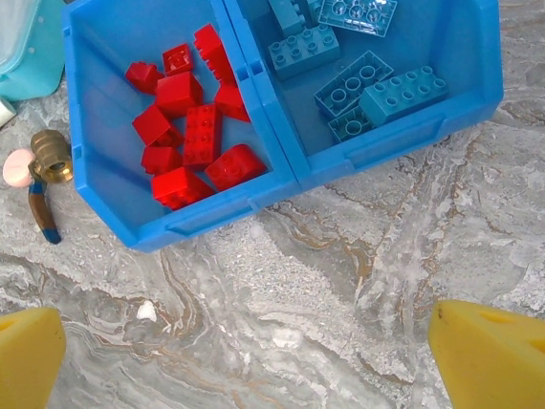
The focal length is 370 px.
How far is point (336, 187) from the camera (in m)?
0.328
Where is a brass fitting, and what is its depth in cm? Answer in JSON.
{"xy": [53, 164], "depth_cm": 42.1}
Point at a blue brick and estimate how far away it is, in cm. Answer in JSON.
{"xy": [405, 94], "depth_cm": 29.4}
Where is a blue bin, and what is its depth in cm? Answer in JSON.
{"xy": [150, 10], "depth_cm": 37.6}
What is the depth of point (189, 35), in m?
0.416
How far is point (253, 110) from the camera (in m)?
0.249
